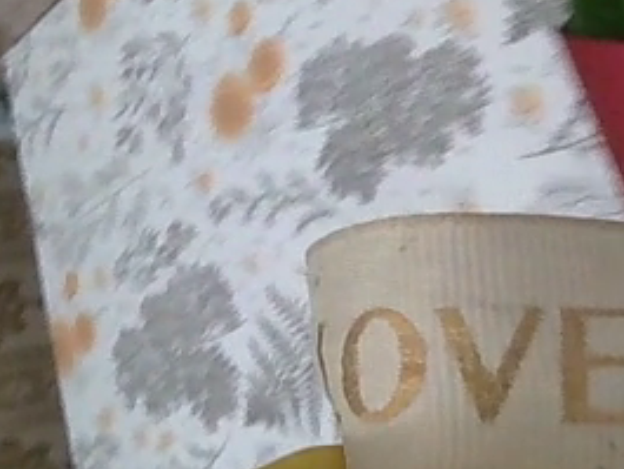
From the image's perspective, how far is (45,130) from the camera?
2.408 feet

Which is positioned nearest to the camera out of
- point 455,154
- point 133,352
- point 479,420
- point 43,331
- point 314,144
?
point 479,420

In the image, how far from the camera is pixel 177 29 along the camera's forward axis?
1.957ft

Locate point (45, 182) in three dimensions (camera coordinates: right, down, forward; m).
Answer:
(-0.212, -0.042, 0.739)

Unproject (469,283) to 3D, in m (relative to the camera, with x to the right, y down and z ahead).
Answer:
(0.012, 0.004, 0.069)

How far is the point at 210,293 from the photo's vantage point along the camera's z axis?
0.59m

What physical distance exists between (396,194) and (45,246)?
376mm

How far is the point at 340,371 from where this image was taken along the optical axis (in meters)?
0.07

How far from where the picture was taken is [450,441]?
0.07 meters

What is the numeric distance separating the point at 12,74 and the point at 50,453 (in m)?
0.32

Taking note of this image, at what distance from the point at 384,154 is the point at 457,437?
412mm

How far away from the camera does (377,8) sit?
0.47 meters

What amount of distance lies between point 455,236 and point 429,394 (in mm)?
12

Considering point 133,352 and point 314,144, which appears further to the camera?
point 133,352

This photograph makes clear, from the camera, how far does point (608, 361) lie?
69mm

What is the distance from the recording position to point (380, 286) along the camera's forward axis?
0.233 feet

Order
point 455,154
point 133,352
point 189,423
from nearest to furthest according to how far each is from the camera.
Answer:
point 455,154, point 189,423, point 133,352

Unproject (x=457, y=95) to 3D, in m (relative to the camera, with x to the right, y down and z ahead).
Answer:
(0.070, -0.067, 0.436)

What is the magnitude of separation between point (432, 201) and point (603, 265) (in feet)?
1.26

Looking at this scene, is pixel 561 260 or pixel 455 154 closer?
pixel 561 260

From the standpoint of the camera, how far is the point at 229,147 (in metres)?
0.57

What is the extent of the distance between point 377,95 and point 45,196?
0.37 metres

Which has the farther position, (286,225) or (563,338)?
(286,225)
